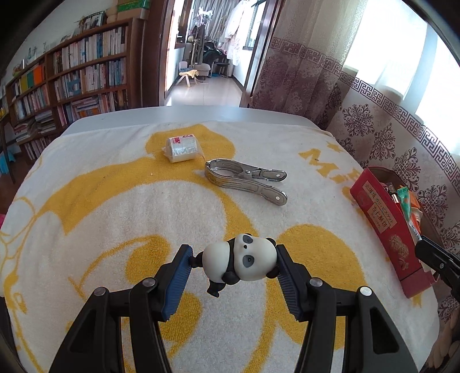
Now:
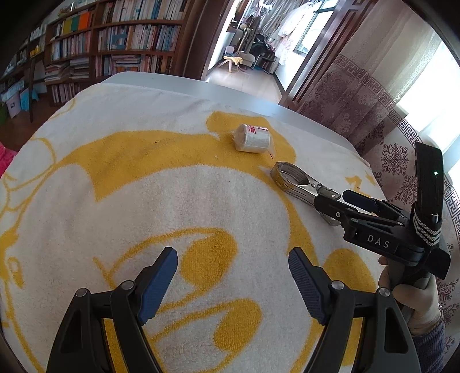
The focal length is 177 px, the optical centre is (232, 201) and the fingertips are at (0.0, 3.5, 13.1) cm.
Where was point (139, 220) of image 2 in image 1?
[94, 242]
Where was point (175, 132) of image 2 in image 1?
[119, 164]
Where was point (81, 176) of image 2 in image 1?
[53, 219]
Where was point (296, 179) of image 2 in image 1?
[233, 171]
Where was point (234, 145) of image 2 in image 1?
[168, 159]
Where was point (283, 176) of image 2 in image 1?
[213, 173]
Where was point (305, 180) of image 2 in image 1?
[241, 170]
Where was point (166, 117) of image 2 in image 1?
[111, 152]
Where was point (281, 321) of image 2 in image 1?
[224, 310]
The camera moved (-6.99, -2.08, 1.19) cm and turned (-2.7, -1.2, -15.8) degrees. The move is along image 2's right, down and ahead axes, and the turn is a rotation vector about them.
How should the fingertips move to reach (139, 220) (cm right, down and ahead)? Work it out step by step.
Same point in image 1: (94, 242)
Lens distortion: too large to triangulate
Depth by eye: about 13.5 cm
Right of the camera: about -7.9 cm
Down from the camera: about 1.6 cm
From the fingertips = (right, down, depth) - fingertips = (-7.9, 1.6, 13.5) - (0.0, 3.5, 13.1) = (-7.9, -1.9, 0.4) cm
Between the fingers? no
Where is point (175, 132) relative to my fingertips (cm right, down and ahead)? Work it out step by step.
Same point in image 1: (119, 164)
Lens distortion: too large to triangulate
Depth by eye: about 21.4 cm
Right of the camera: about -7.6 cm
Down from the camera: about -9.2 cm
From the fingertips = (right, down, depth) - fingertips = (-7.6, -9.2, 21.4) - (0.0, 3.5, 13.1) = (-7.6, -12.7, 8.3) cm
Between the fingers? no
